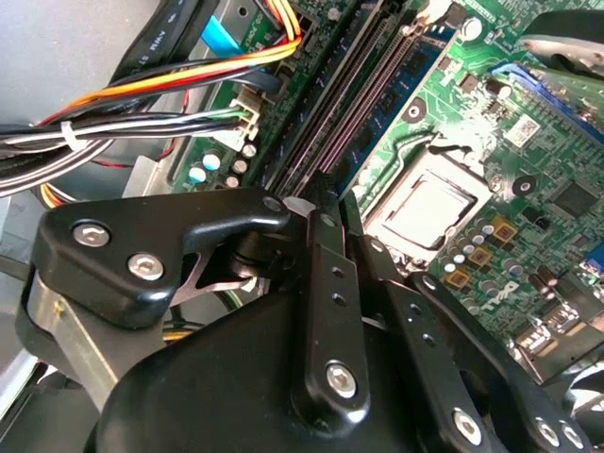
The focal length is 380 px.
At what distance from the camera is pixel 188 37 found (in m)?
0.110

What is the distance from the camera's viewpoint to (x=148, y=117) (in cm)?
12.0

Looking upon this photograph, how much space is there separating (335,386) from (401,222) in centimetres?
14.1

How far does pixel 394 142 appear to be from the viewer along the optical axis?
0.177 m

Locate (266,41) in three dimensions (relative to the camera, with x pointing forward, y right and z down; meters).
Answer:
(0.154, -0.014, -0.075)

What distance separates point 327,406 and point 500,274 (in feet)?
0.649

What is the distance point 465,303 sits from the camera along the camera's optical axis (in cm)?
23.1

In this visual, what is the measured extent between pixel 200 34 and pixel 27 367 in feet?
0.526

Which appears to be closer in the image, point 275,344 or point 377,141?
point 275,344

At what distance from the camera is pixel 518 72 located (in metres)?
0.148

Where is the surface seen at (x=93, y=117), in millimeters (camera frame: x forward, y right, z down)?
(117, -65, -33)

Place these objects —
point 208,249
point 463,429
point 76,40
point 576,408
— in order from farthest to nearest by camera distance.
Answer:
1. point 576,408
2. point 76,40
3. point 208,249
4. point 463,429

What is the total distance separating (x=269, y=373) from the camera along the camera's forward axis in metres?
0.069

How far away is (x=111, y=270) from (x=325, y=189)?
102mm

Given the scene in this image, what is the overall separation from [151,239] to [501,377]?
90 mm

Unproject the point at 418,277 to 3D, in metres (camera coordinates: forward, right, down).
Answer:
(0.124, 0.039, 0.018)

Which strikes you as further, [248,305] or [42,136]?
[42,136]

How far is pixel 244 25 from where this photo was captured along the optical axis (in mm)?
155

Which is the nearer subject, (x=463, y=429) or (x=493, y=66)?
(x=463, y=429)

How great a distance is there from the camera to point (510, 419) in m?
0.084

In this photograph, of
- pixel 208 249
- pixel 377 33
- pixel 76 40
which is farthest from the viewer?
pixel 76 40

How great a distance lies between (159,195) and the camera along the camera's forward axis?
94mm

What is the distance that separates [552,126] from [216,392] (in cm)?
19.0
